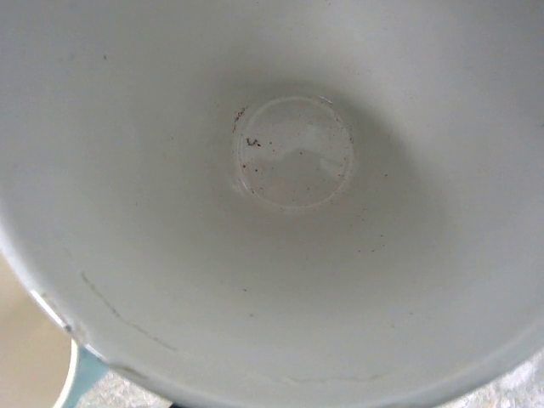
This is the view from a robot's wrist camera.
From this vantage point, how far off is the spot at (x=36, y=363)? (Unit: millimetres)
I'd estimate 162 mm.
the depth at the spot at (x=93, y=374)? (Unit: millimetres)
Its depth is about 156 mm.
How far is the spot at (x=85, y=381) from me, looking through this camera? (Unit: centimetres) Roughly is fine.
About 15 cm from the camera.
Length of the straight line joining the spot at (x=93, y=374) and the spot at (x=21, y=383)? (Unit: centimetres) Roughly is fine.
They're about 3 cm apart.
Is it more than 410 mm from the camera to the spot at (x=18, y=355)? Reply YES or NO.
NO
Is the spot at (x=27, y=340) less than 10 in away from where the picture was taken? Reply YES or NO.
YES
